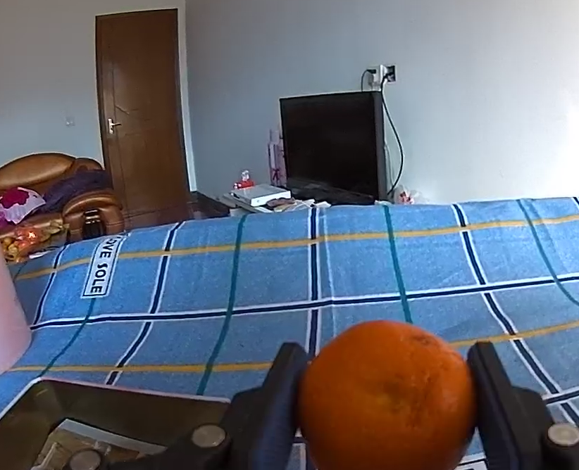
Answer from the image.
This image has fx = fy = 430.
Input: Distance of the surface at (213, 449) from the lens in cm? Tell me briefly.
Output: Estimated at 7.5 centimeters.
Input: the surface at (49, 219) or the surface at (225, 168) nearer to camera
Answer in a sentence.
Output: I'd say the surface at (49, 219).
Input: Tell me how far into the scene the surface at (401, 307) sits, measured from the camera. (in cm) Tell me briefly.
Output: Maybe 35.7 centimeters.
Input: In this image, is the surface at (200, 435) over 5 centimeters away from the camera? True or false?
Output: true
